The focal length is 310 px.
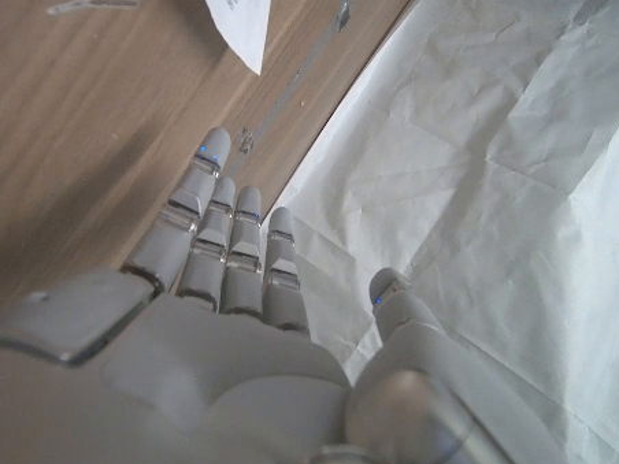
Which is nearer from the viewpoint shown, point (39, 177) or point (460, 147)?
point (39, 177)

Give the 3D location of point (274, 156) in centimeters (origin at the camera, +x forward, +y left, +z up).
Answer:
(37.6, 4.5, 8.4)

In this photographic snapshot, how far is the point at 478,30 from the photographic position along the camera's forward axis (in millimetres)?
549

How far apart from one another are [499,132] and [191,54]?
495 mm

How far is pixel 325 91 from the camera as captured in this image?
41.1cm

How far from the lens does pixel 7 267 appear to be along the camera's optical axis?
12.4cm

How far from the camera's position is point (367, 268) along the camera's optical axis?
1.692 ft

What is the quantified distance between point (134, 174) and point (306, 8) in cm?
18.3

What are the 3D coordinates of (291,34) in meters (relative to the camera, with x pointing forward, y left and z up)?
(0.251, 0.017, 0.144)

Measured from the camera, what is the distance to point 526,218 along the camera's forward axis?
1.591ft

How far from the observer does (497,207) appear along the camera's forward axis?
49.6cm

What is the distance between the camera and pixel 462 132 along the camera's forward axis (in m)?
0.527

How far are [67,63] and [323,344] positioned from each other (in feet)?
1.548

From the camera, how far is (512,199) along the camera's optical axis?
494 mm

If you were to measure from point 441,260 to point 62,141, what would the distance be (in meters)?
0.496

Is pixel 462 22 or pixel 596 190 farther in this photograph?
pixel 462 22

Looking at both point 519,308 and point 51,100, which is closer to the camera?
point 51,100

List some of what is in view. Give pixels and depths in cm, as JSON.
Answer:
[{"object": "receipt", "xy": [241, 17], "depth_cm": 17.7}]
